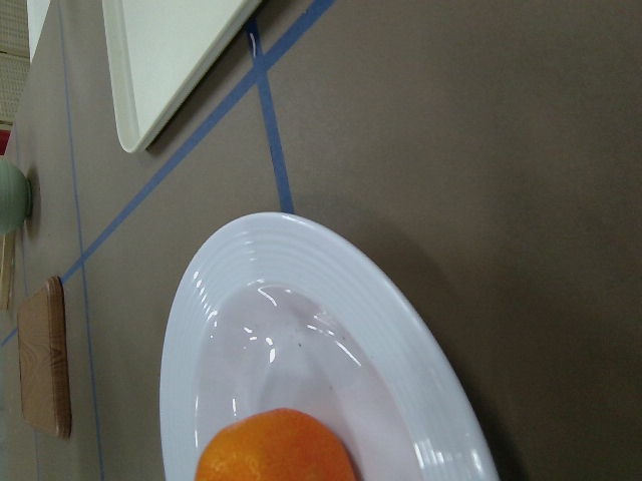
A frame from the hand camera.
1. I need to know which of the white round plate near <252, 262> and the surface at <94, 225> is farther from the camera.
the surface at <94, 225>
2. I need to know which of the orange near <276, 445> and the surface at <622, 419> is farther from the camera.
the orange near <276, 445>
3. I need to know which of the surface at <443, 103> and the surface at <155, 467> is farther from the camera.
the surface at <155, 467>
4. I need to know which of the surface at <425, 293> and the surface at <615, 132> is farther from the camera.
the surface at <425, 293>
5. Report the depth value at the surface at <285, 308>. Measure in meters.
0.206 m
